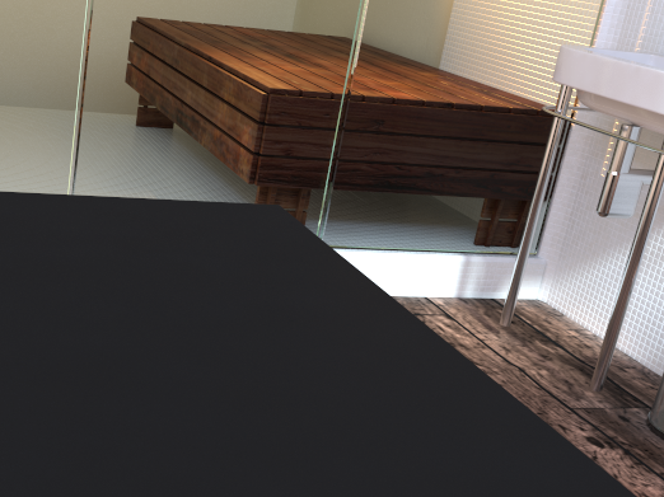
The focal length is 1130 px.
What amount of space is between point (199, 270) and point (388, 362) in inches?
5.0

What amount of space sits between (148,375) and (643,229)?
2.18 meters

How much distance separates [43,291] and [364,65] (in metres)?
2.52

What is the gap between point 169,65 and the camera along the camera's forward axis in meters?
2.76

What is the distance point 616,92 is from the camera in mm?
2551

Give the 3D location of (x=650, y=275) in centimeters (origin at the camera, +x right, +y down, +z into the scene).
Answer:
(80, 7, 294)

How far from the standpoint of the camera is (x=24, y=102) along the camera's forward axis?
8.72 feet

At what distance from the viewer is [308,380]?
434mm

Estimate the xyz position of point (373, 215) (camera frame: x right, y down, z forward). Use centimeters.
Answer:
(11, -9, 311)

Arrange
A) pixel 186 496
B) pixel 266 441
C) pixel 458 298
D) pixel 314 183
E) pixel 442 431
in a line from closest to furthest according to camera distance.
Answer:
pixel 186 496 < pixel 266 441 < pixel 442 431 < pixel 314 183 < pixel 458 298

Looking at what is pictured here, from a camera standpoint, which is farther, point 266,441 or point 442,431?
point 442,431

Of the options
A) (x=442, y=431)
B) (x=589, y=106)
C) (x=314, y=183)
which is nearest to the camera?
(x=442, y=431)

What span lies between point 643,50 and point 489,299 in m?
0.79

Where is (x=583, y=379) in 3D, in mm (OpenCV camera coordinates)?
(601, 317, 2775)

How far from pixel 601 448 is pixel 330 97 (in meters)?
1.13

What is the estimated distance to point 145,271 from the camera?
0.53 m

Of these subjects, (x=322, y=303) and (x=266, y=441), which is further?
(x=322, y=303)

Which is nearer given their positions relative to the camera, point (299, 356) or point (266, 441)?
point (266, 441)

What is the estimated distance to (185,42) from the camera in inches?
108

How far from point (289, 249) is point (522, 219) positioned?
2.73 m

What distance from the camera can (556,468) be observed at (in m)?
0.39

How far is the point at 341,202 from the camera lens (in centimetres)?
306

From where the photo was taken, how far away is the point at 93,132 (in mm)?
2742
